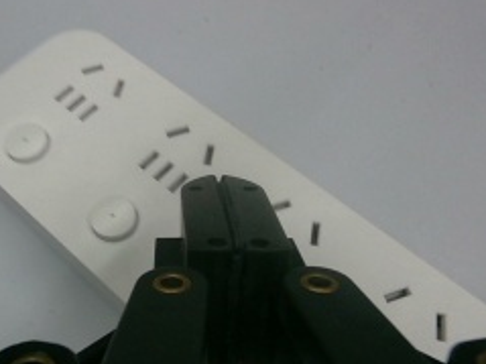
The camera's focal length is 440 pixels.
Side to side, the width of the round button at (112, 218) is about 15 mm.
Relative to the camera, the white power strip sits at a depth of 149 mm.
